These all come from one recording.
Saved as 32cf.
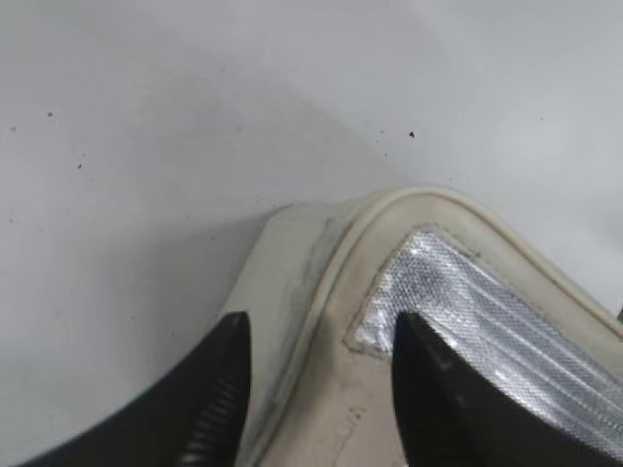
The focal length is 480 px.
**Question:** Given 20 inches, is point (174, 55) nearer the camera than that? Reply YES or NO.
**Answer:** YES

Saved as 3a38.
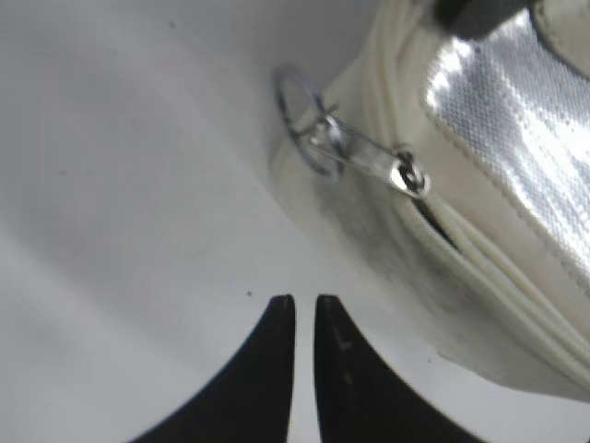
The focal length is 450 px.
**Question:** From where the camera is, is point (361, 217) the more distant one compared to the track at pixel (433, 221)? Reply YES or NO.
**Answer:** YES

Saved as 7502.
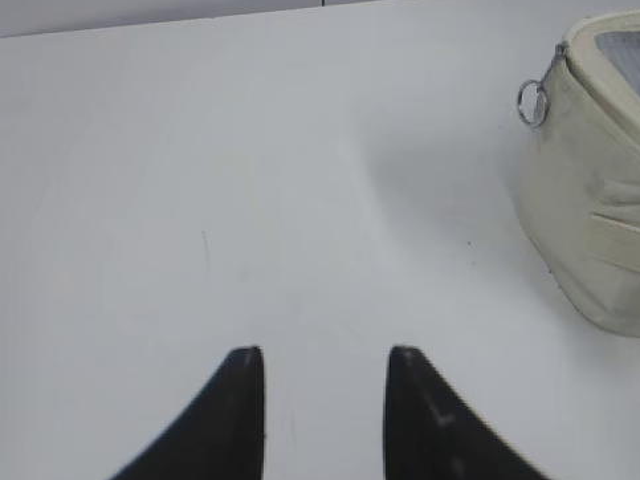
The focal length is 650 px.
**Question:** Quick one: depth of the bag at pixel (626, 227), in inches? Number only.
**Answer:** 14

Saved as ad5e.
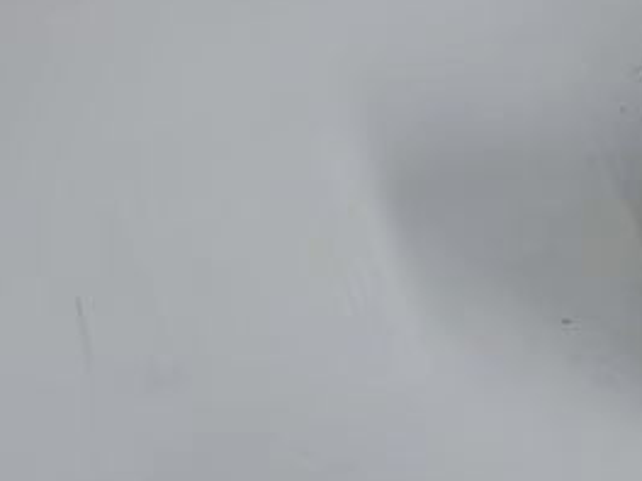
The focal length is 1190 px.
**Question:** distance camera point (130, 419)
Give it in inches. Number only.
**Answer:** 17

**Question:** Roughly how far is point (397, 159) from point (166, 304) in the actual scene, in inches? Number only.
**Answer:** 5

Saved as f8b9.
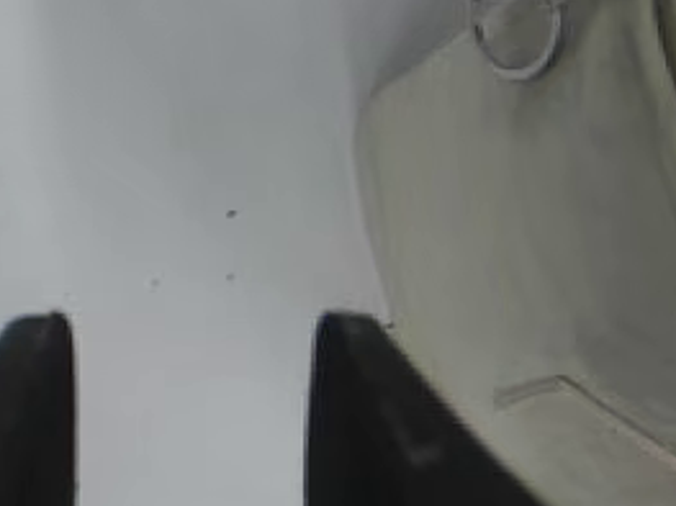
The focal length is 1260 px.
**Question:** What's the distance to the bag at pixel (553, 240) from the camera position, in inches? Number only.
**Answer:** 11

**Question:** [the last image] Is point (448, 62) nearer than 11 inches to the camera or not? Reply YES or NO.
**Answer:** NO

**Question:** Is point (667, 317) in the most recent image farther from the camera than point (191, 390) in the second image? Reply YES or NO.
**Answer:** YES

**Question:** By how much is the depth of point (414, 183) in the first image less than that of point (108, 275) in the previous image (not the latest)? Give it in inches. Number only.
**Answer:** 8

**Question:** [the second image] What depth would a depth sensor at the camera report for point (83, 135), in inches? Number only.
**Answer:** 8

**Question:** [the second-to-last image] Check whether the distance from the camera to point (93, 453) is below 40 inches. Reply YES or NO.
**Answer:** YES

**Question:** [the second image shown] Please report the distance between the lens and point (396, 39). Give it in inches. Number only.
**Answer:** 4

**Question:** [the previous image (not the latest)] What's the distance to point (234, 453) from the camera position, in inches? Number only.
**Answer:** 17

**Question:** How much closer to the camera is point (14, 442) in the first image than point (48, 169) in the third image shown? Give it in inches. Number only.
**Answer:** 11

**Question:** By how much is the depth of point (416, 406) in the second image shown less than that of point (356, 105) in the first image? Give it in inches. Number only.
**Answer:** 9

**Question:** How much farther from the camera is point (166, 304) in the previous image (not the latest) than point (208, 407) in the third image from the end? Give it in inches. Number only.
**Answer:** 15

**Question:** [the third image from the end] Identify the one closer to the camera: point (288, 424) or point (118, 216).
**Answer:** point (288, 424)

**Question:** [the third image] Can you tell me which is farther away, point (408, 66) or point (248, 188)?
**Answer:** point (408, 66)

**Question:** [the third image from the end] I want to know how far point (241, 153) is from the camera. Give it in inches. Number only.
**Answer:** 21

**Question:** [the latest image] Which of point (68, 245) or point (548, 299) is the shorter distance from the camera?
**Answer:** point (548, 299)

